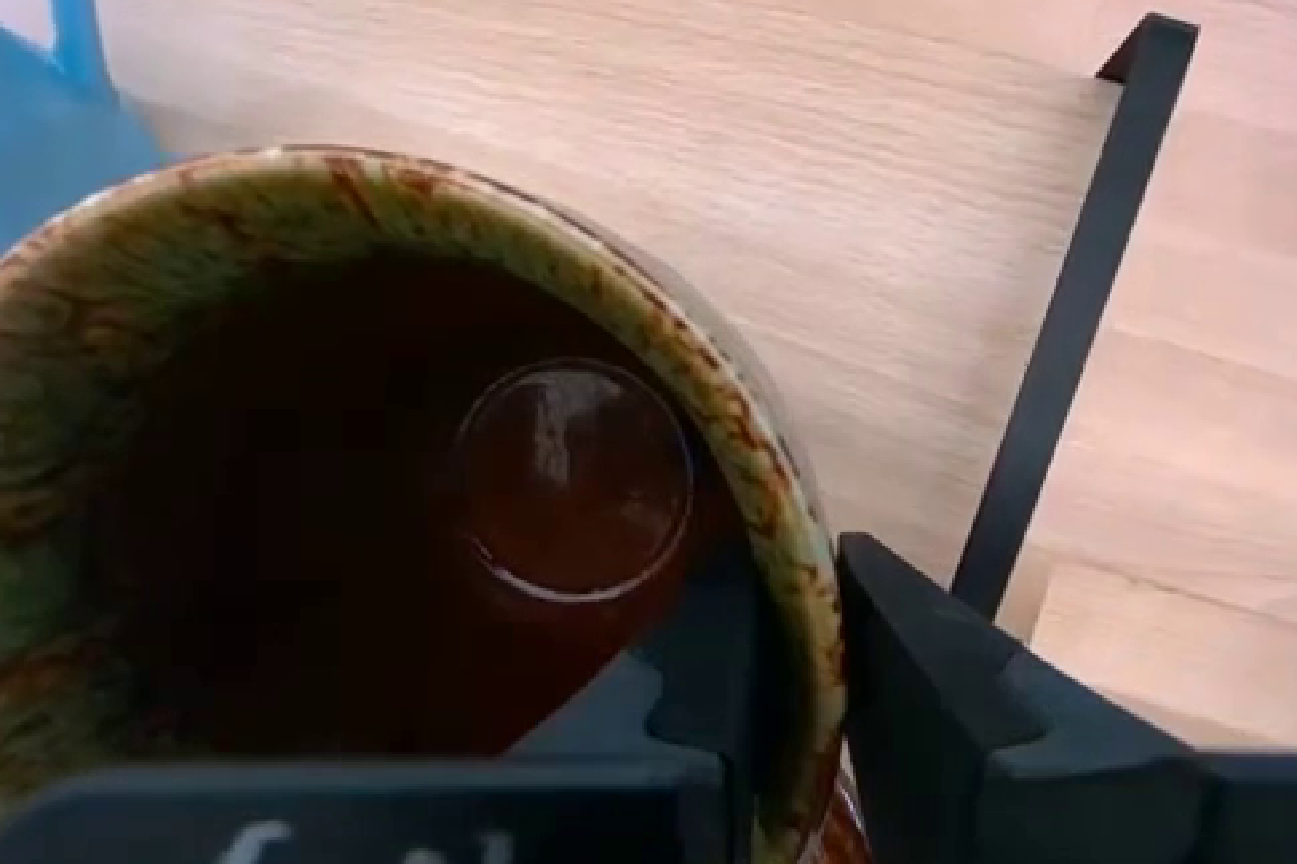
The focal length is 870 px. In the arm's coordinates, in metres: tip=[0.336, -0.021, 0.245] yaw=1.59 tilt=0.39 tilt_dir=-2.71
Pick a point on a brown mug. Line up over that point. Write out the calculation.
Brown mug: at (330, 517)
Going straight down, the gripper lands at: (843, 488)
Gap right in the image ~ -0.081 m
Gap up in the image ~ 0.002 m
Image right, in the arm's axes = (cos(yaw), sin(yaw)) = (cos(1.59), sin(1.59)) = (-0.019, 1.000)
Image up, in the arm's axes = (-sin(yaw), cos(yaw)) = (-1.000, -0.019)
Move = gap right * image right + gap up * image up = -0.081 * (-0.019, 1.000) + 0.002 * (-1.000, -0.019) = (0.000, -0.081) m
New position = tip + move = (0.336, -0.021) + (0.000, -0.081) = (0.336, -0.102) m
Length of the move = sqrt(0.000**2 + (-0.081)**2) = 0.081 m
Lined up already (within 0.02 m)? 0.081 >= 0.02, so no
